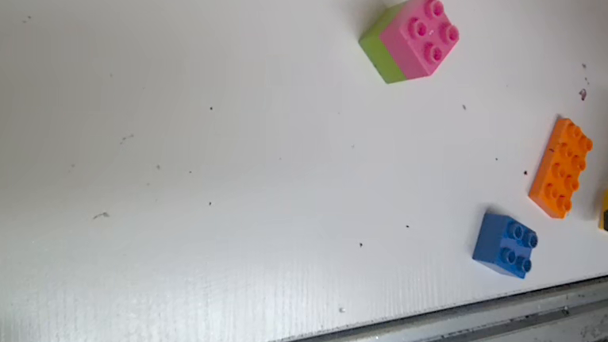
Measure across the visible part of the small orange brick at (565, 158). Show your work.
Physical size ≈ 6.4 cm
Edges: (545, 211), (578, 128)
Size in pixels = √((578 - 545)² + (211 - 128)²) = 89 px
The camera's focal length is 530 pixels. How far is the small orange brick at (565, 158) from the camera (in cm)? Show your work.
Depth = focal length × physical size / size in pixels = 530 × 6.4 / 89 = 38.1 cm
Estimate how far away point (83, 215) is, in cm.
24.2
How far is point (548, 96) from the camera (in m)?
0.391
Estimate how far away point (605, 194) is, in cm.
42.2
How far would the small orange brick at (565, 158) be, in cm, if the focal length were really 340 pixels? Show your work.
Depth = focal length × physical size / size in pixels = 340 × 6.4 / 89 = 24.4 cm
